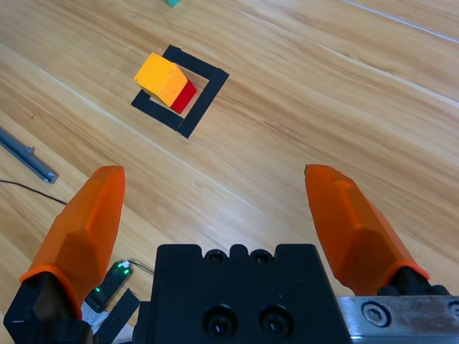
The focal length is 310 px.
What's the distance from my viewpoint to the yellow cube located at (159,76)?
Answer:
0.351 metres
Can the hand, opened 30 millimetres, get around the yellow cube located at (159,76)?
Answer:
No
